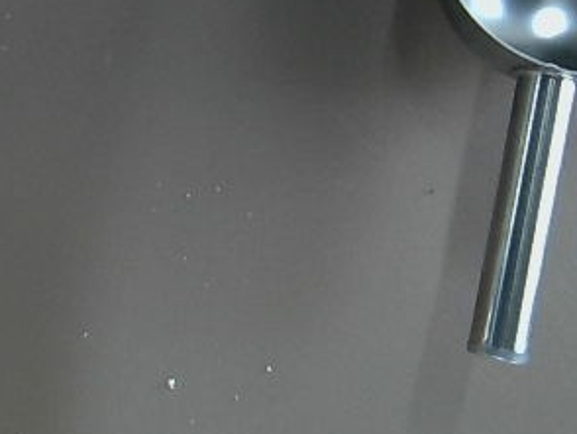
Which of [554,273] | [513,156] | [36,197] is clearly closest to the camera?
[513,156]

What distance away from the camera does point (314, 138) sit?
343mm

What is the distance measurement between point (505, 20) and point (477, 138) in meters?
0.05

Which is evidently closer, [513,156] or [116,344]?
[513,156]

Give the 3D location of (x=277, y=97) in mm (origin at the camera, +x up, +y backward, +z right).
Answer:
(45, -339, -4)

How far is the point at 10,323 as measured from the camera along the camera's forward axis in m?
0.33

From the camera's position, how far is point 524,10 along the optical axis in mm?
325

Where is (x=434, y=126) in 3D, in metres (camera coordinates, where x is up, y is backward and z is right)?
(0.034, -0.348, 0.054)

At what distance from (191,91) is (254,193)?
0.147 ft

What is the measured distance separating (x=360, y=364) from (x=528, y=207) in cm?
9.1

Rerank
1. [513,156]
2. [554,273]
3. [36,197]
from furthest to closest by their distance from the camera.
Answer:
[554,273] > [36,197] > [513,156]

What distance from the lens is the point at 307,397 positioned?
35.0 centimetres

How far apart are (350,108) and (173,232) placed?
8.1cm

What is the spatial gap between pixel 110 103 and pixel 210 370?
10.7 centimetres

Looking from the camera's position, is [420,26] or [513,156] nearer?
[513,156]

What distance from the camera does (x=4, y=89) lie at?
0.33 m

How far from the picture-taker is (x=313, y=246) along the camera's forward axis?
34.6 cm

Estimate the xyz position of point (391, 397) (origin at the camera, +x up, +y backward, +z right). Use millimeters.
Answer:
(-68, -355, 38)

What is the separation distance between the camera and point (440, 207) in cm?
35.1

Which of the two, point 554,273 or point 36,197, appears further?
point 554,273

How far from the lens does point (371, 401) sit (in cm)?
35.4

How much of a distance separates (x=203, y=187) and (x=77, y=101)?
0.06 meters

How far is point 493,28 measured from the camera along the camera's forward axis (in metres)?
0.32
